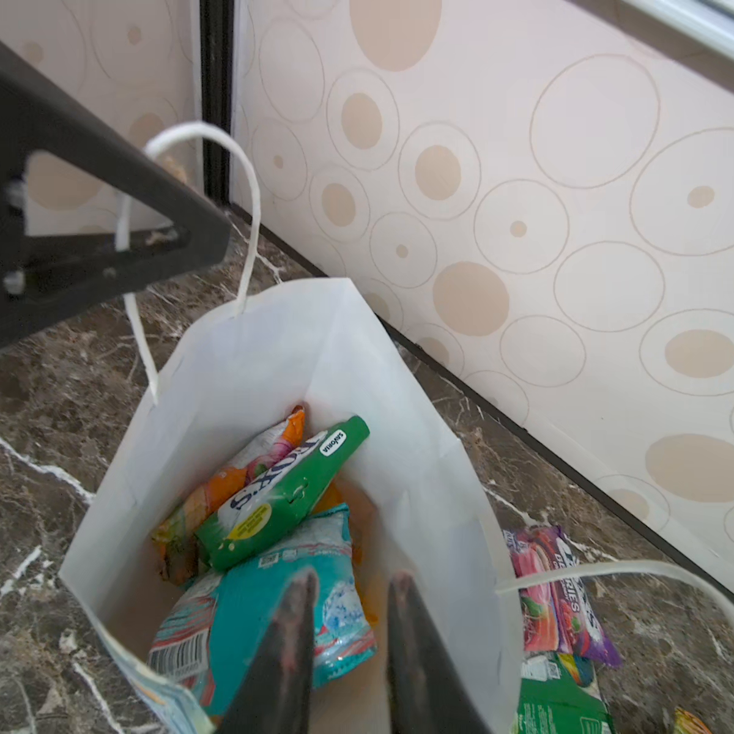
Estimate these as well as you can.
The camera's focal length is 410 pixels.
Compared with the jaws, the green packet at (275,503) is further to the left in the image.
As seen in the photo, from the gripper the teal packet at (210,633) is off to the left.
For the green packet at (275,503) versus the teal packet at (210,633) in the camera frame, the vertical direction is up.
